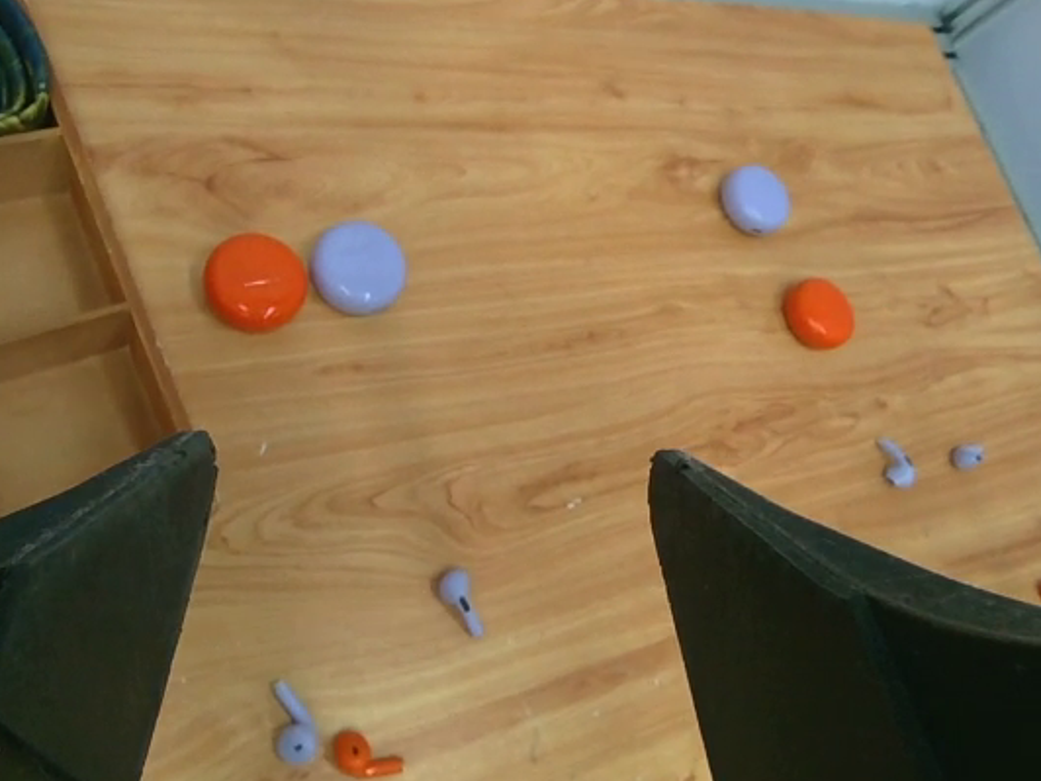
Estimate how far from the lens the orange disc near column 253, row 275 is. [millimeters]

Approximately 361 mm.

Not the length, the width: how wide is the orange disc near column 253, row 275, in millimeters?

48 mm or so.

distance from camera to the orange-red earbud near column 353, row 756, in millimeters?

Roughly 318 mm from the viewpoint.

